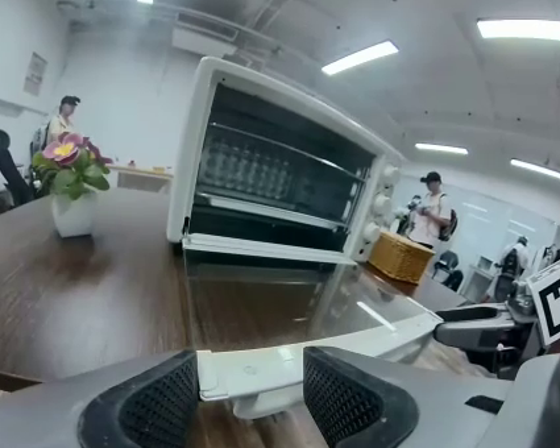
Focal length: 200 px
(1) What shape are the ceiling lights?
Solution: Long and rectangular
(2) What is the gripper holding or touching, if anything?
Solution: The gripper appears to be at the edge of the oven's open door, with its fingers on either side of the handle's mount.
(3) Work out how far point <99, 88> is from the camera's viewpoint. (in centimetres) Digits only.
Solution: 217.2
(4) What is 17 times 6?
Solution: 17 times 6 is 102.
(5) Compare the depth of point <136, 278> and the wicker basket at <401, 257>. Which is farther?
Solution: wicker basket at <401, 257>
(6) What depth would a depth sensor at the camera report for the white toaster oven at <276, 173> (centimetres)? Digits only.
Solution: 55.3
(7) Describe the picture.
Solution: A gripper reaches toward the open door of a white toaster oven on a dark wooden table, with a potted flower and a wicker basket on either side and people in the room behind.
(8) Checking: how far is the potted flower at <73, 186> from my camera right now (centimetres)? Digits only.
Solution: 17.7
